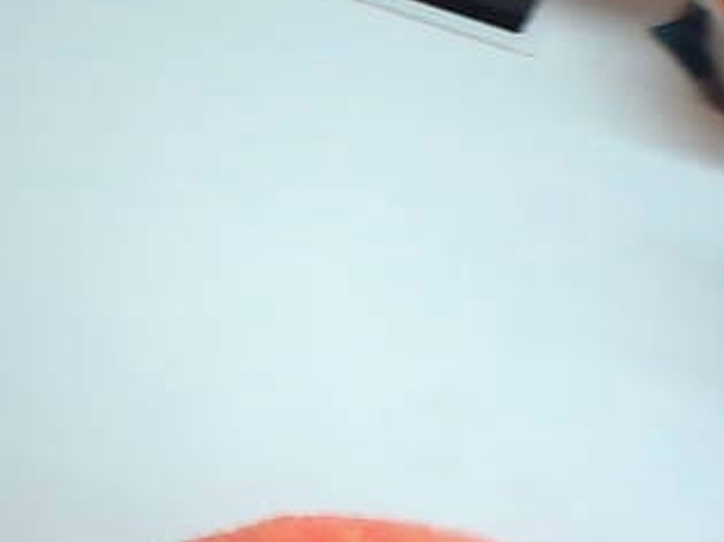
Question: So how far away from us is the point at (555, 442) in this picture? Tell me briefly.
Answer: The estimated depth of the point at (555, 442) from the camera is 0.454 m.

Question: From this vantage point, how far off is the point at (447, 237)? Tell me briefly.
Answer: The point at (447, 237) appears at a camera distance of 0.518 m.

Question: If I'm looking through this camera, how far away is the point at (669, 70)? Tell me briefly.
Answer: The point at (669, 70) is at a depth of 0.600 m.

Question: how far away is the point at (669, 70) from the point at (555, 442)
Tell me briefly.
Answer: Between the point at (555, 442) and the point at (669, 70), the distance is 0.256 m.

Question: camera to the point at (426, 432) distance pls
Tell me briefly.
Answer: The point at (426, 432) is at a depth of 0.453 m.

